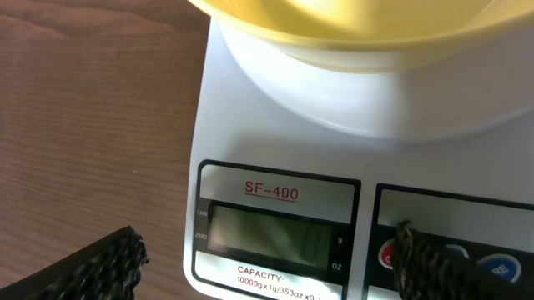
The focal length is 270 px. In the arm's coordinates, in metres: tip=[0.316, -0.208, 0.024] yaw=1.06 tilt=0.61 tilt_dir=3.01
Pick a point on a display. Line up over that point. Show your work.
Display: pixel (267, 232)
Going straight down, the gripper lands at: (277, 237)
Gap right in the picture: about -0.005 m
Gap up in the picture: about 0.002 m
Picture right, in the arm's axes = (cos(yaw), sin(yaw)) = (cos(1.06), sin(1.06)) = (0.489, 0.872)
Picture up, in the arm's axes = (-sin(yaw), cos(yaw)) = (-0.872, 0.489)
Move = gap right * picture right + gap up * picture up = -0.005 * (0.489, 0.872) + 0.002 * (-0.872, 0.489) = (-0.004, -0.003) m
Goal = tip + move = (0.316, -0.208) + (-0.004, -0.003) = (0.312, -0.211) m
Length of the move = sqrt((-0.004)^2 + (-0.003)^2) = 0.005 m
Lined up before moving (within 0.02 m)? 0.005 < 0.02, so yes
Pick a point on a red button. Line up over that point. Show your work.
Red button: pixel (385, 255)
Going straight down, the gripper lands at: (277, 237)
Gap right in the picture: about 0.041 m
Gap up in the picture: about -0.004 m
Picture right, in the arm's axes = (cos(yaw), sin(yaw)) = (cos(1.06), sin(1.06)) = (0.489, 0.872)
Picture up, in the arm's axes = (-sin(yaw), cos(yaw)) = (-0.872, 0.489)
Move = gap right * picture right + gap up * picture up = 0.041 * (0.489, 0.872) + (-0.004) * (-0.872, 0.489) = (0.024, 0.034) m
Goal = tip + move = (0.316, -0.208) + (0.024, 0.034) = (0.340, -0.174) m
Length of the move = sqrt(0.024^2 + 0.034^2) = 0.042 m
Lined up before moving (within 0.02 m)? 0.042 >= 0.02, so no
